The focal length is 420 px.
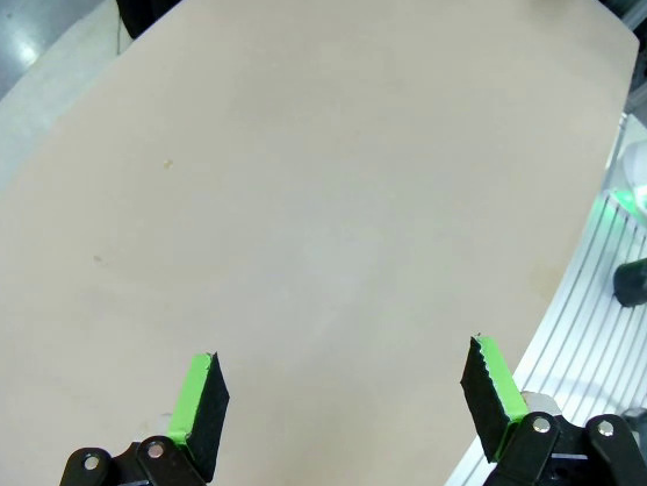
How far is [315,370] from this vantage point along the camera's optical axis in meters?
0.405

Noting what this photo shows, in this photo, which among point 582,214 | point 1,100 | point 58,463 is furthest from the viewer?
point 1,100

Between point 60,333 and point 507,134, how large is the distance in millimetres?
578

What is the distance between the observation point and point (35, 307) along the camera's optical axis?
38.6 centimetres

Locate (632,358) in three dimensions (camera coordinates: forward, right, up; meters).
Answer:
(0.593, 0.557, -0.204)

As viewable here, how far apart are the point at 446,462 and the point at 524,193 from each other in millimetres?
327

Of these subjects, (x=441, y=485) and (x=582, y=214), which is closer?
(x=441, y=485)

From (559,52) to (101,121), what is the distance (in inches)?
26.20

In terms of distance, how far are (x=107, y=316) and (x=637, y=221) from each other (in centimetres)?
89.2

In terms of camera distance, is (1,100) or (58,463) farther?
(1,100)

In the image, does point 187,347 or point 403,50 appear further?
point 403,50

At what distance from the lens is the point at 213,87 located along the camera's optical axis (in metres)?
0.467

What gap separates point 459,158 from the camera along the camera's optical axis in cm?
47.7

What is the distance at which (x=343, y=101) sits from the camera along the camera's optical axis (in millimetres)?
479

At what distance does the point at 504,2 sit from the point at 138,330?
0.696m

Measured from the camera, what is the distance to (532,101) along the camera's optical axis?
51.3cm

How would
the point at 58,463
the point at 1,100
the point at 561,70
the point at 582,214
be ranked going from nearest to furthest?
the point at 58,463, the point at 582,214, the point at 561,70, the point at 1,100

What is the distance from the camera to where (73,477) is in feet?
0.250

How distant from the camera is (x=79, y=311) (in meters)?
0.392

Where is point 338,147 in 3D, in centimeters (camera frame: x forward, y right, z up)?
(46.4, 1.7, 10.7)

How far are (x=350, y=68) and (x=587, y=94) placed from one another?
0.376m

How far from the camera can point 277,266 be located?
42.6 centimetres

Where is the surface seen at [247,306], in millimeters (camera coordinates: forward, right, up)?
(414, -76, -63)
